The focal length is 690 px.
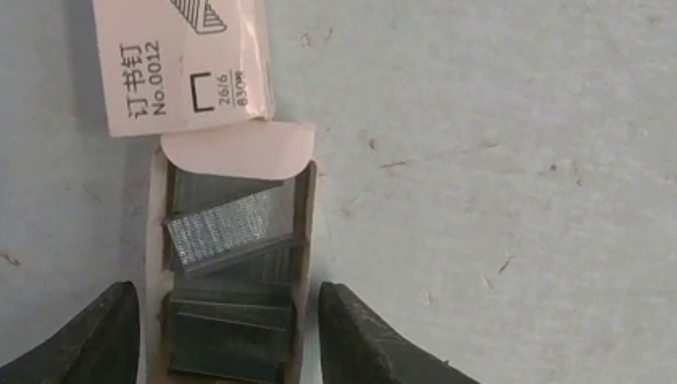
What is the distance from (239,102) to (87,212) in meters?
0.05

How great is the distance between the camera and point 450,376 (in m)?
0.10

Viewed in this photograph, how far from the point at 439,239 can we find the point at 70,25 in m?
0.09

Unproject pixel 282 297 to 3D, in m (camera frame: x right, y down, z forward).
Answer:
(-0.012, 0.023, 0.147)

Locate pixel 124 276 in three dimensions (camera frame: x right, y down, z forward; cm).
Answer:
(-4.8, 1.9, 14.9)

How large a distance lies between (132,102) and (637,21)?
10.0cm

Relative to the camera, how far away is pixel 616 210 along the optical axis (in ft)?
0.51

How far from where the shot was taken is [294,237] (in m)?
0.15

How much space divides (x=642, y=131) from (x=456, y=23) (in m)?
0.04

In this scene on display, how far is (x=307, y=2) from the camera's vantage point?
14.1 cm

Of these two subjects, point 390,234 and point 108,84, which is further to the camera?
point 390,234

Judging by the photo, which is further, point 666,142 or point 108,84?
point 666,142

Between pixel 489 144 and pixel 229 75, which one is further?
pixel 489 144

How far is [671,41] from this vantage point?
14.9 cm

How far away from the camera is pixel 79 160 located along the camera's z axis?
0.468ft

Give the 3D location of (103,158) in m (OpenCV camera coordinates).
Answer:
(-0.050, -0.007, 0.143)

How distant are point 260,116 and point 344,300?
1.45 inches

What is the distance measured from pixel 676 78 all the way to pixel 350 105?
6.5 cm

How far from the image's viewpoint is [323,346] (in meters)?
0.14

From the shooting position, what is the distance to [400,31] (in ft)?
0.47

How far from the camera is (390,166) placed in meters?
0.15
